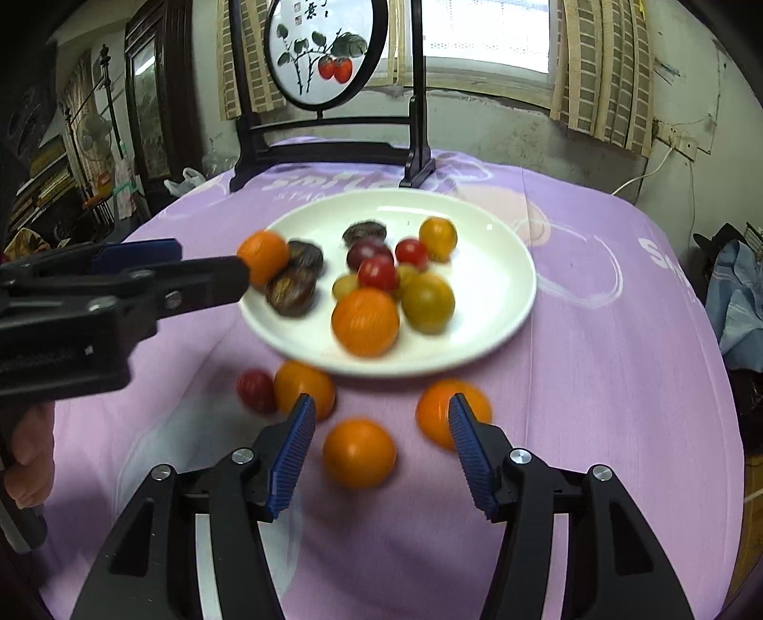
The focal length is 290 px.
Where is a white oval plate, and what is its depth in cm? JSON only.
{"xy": [491, 270], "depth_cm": 25.2}
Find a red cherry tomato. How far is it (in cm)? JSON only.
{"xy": [409, 253], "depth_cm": 24.1}
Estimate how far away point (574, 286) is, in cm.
23.7
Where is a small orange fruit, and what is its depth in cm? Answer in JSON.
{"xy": [366, 319], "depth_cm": 17.7}
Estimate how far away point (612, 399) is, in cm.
16.0
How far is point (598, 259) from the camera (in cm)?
26.2
